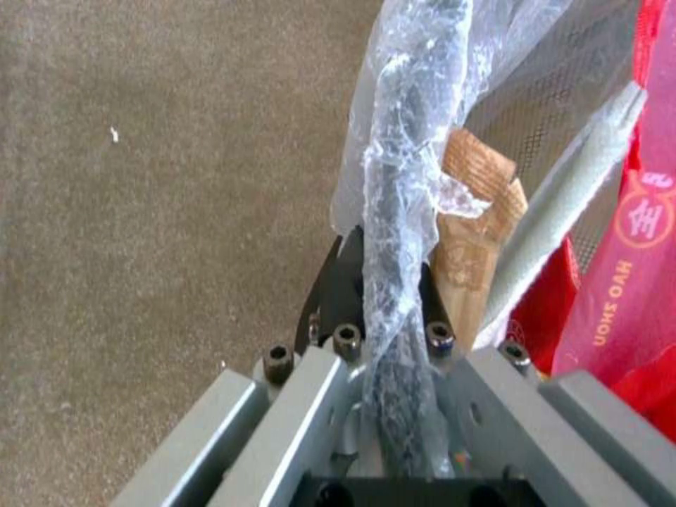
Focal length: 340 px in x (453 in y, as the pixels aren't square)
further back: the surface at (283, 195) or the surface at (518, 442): The surface at (283, 195).
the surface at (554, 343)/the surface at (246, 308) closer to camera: The surface at (554, 343).
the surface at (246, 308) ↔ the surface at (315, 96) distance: 26.7 centimeters.
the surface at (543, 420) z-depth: 6.9 centimeters.
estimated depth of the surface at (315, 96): 50.5 centimeters.
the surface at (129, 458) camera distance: 28.8 centimeters.
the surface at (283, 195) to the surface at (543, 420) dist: 38.4 centimeters.
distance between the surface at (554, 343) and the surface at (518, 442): 20.0 centimeters.
